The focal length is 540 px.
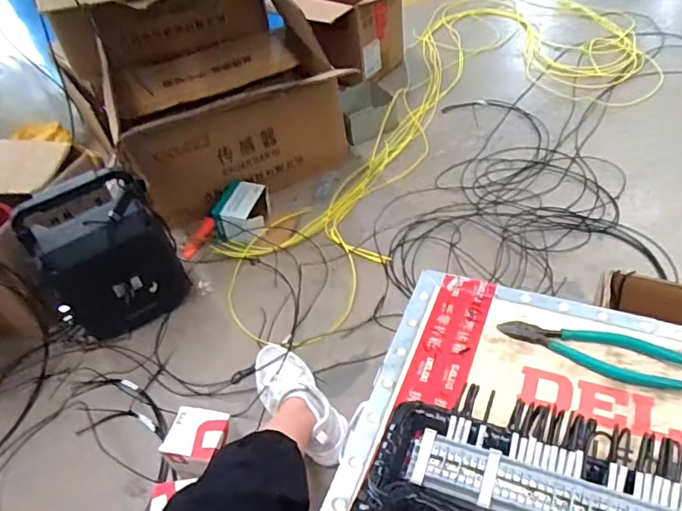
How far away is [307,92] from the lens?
132.7 centimetres

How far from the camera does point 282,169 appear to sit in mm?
1420

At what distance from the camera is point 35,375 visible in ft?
3.529

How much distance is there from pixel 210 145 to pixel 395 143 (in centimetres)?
52.2

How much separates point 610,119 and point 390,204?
72.2cm

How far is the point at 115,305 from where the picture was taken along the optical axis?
107.3 centimetres

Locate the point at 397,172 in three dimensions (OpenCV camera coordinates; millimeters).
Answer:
(151, -216, 1415)

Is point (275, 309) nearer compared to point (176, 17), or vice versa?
point (275, 309)

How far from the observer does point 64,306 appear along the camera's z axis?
107.5cm

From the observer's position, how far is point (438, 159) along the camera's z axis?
1460 millimetres

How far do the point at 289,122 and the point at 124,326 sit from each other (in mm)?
613

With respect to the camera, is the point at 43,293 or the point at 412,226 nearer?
the point at 43,293

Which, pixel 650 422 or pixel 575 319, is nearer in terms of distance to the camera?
pixel 650 422

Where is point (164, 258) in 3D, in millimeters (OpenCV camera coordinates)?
(-353, 8, 1091)

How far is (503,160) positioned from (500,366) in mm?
1008

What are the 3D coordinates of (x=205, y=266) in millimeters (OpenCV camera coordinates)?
(-302, 27, 1211)

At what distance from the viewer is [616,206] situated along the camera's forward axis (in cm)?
126.0

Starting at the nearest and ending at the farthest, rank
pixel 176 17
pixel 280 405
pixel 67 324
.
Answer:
1. pixel 280 405
2. pixel 67 324
3. pixel 176 17

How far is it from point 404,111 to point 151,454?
1148 mm

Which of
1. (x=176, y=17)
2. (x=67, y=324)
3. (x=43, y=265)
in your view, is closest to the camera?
(x=43, y=265)

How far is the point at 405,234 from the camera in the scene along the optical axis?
1.251 m

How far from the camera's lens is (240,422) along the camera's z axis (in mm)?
940

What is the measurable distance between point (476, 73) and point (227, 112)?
0.966 metres
